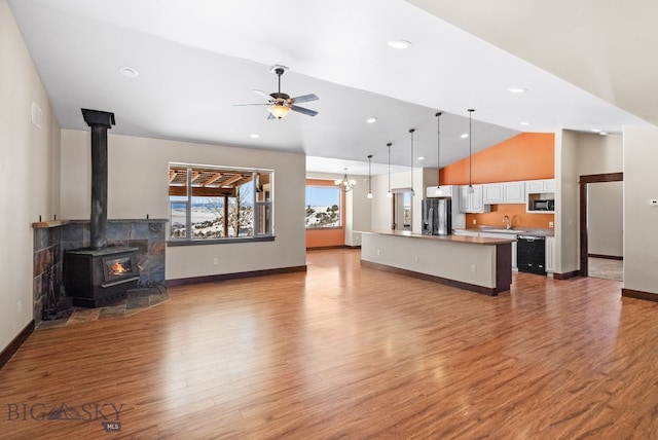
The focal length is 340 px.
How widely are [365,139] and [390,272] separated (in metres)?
2.93

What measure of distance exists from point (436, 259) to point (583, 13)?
473cm

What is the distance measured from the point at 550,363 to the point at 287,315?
114 inches

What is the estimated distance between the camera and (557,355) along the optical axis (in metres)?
3.21

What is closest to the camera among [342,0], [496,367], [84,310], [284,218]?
[342,0]

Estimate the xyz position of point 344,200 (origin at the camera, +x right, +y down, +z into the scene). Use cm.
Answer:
(57, -68, 1229)

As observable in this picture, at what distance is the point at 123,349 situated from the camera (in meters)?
3.39

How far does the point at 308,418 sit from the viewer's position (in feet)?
7.36

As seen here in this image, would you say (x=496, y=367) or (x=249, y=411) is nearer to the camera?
(x=249, y=411)

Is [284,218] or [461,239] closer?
[461,239]

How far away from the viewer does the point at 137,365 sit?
9.91 ft

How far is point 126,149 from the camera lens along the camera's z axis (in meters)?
5.88

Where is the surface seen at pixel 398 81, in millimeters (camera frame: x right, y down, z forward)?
(754, -1502, 3732)

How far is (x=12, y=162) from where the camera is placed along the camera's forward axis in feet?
10.3

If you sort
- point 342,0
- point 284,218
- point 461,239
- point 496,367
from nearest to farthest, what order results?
point 342,0 < point 496,367 < point 461,239 < point 284,218

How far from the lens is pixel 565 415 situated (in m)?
2.26

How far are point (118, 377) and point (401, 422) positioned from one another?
2258 mm

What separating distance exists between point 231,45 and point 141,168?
3.75 metres

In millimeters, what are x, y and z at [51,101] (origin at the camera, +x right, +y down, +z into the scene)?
(-3727, -1597, 4621)

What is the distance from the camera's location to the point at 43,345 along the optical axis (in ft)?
11.3

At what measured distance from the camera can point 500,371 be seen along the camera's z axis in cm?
288

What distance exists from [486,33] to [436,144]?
5.48m

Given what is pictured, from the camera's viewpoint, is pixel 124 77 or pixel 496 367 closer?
pixel 496 367
